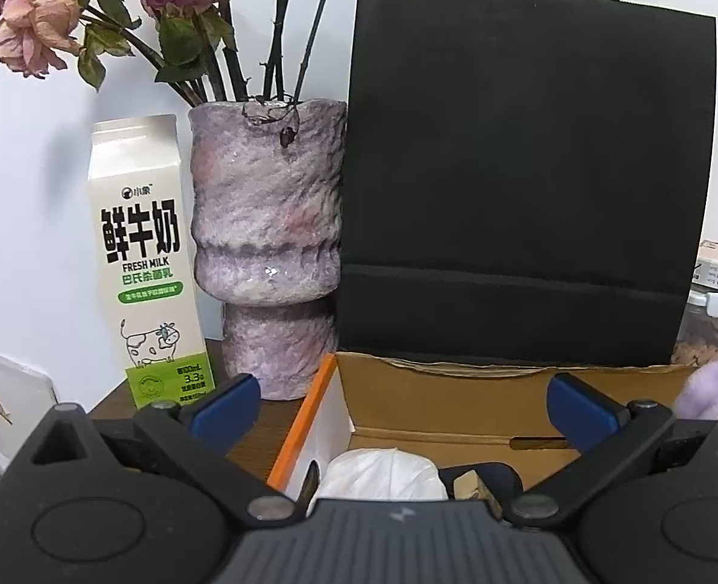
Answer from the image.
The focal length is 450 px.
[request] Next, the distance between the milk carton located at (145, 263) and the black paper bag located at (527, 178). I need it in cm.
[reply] 27.2
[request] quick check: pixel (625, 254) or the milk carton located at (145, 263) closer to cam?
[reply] pixel (625, 254)
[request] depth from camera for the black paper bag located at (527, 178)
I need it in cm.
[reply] 26.7
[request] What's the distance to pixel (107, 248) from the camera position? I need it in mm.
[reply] 287
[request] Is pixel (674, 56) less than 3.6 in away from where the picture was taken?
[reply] no
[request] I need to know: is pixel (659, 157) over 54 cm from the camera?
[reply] no
